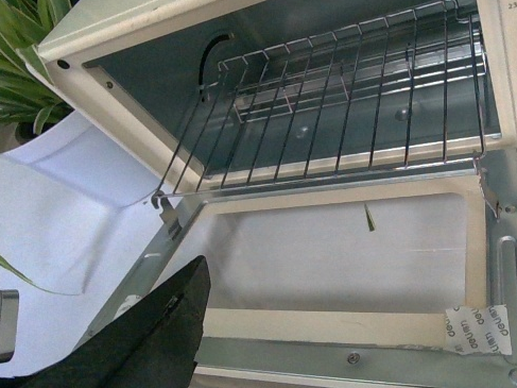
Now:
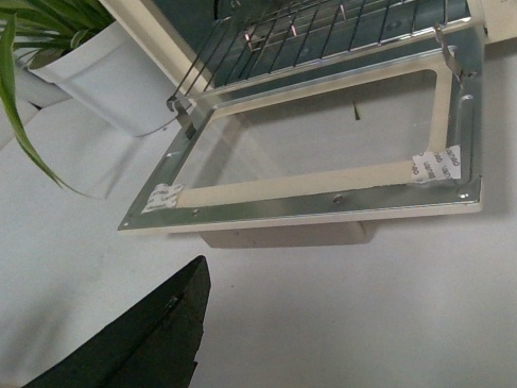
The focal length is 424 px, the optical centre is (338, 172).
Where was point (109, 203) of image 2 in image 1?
[88, 297]
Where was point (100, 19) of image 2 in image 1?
hidden
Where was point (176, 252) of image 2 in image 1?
hidden
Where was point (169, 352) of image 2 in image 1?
on the gripper
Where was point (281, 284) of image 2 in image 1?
out of view
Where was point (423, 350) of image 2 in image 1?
out of view
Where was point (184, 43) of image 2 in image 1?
[169, 136]
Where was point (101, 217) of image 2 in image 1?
[79, 316]
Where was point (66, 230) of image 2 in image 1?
[39, 327]
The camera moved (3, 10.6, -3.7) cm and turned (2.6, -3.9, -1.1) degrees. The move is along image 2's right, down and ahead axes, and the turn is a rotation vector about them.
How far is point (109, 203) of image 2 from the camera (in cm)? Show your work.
In image 1: (88, 297)
Lens distortion: small
Corrected for the turn = (88, 297) rotated by (-2.6, 3.9, 1.1) degrees = (120, 309)
Disparity in y = 309 - 203 = 106 px
Pixels from centre = 309 - 172 = 137 px
Depth = (focal length · move down - pixels from centre · move ahead) / disparity = (424 · 10.6 - 137 · (-3.7)) / 106 = (4494.4 - (-506.9)) / 106 = 5001.3 / 106 = 47.2 cm
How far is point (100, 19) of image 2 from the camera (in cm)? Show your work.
In image 1: hidden, so can't triangulate
Depth by eye ≈ 46.8 cm
